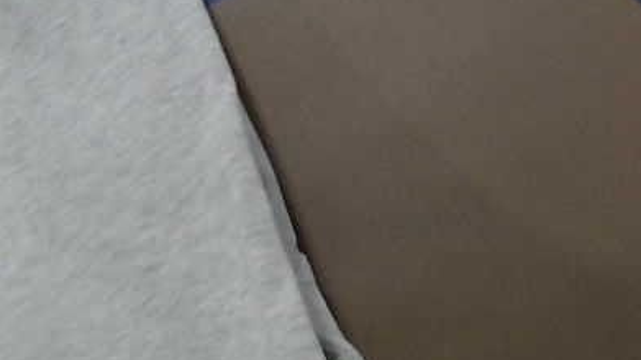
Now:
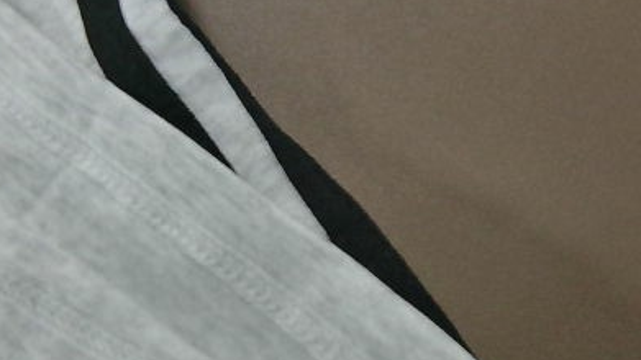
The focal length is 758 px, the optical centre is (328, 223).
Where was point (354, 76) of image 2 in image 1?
out of view
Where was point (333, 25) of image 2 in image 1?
out of view
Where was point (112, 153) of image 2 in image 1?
out of view
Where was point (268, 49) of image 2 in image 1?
out of view
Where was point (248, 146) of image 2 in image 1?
out of view
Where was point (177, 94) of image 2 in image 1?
out of view
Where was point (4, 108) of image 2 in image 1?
out of view
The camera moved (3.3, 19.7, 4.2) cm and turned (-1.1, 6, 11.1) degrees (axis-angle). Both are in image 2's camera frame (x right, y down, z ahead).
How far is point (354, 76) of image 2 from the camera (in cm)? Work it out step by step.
Same point in image 1: out of view, so can't triangulate
Depth by eye ≈ 17.5 cm
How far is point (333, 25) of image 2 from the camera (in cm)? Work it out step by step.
Same point in image 1: out of view, so can't triangulate
Depth by eye ≈ 17.7 cm
